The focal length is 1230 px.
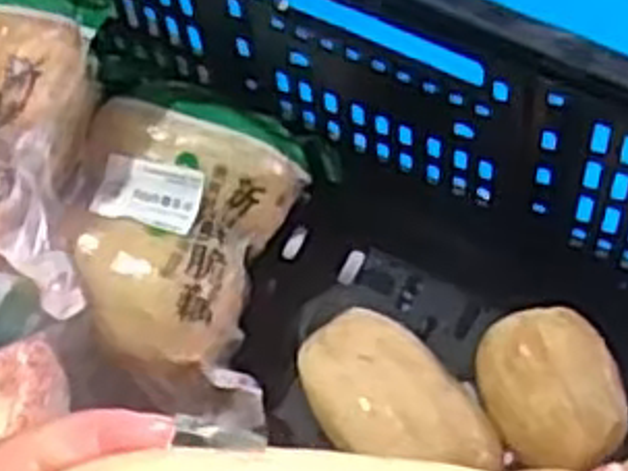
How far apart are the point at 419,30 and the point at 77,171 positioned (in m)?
0.243

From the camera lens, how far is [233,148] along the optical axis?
72.1 centimetres

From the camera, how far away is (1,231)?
2.224 feet

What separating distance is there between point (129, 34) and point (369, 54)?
18.8 centimetres

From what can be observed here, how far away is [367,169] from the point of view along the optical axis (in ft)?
2.444

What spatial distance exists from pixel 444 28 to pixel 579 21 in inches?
46.32

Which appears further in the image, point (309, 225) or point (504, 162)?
point (309, 225)

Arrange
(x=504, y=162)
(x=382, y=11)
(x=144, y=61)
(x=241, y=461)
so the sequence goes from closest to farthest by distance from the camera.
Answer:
(x=241, y=461), (x=382, y=11), (x=504, y=162), (x=144, y=61)

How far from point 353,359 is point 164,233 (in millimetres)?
128

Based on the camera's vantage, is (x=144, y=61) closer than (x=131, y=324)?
No

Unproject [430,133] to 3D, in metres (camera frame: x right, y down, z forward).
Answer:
(0.065, -0.056, 0.685)

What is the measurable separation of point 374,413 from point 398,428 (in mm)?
16

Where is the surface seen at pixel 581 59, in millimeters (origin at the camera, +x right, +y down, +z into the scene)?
(120, -79, 553)

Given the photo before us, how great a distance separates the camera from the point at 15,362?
2.235 ft

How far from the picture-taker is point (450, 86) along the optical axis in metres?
0.629

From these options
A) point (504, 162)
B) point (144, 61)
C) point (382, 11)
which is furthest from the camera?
point (144, 61)

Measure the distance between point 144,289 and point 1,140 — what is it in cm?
11.2

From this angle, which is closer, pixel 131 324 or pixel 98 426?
pixel 98 426

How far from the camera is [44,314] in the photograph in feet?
2.174

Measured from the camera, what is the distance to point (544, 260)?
29.00 inches

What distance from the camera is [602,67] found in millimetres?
549

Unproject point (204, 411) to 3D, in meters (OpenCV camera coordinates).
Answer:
(-0.064, 0.103, 0.717)

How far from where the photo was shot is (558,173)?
25.94 inches
